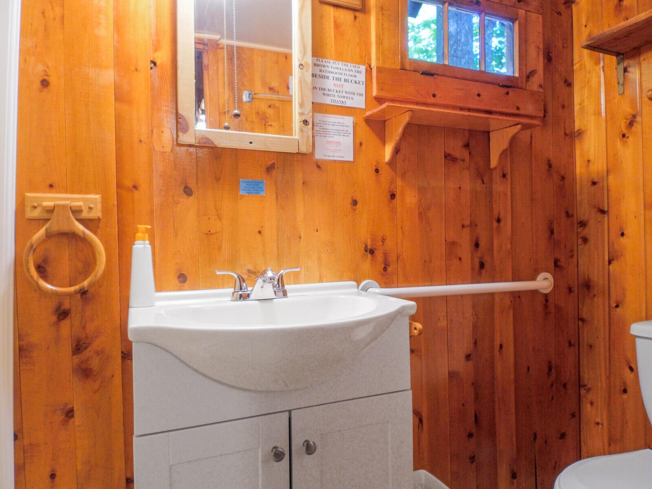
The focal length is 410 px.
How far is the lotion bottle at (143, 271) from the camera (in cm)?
100.8
